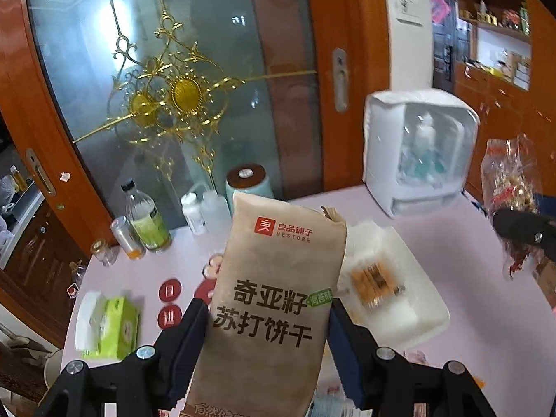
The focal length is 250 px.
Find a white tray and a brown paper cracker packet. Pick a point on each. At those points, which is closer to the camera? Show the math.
White tray: pixel (399, 290), depth ≈ 38.5 cm
Brown paper cracker packet: pixel (275, 290), depth ≈ 11.3 cm
Compare the depths: 11.3 < 38.5
Answer: brown paper cracker packet
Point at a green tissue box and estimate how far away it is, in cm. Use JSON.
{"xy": [115, 324], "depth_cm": 39.4}
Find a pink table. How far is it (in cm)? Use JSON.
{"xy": [477, 258], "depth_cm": 43.7}
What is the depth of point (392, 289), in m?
0.388
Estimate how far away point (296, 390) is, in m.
0.102
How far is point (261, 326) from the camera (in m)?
0.109
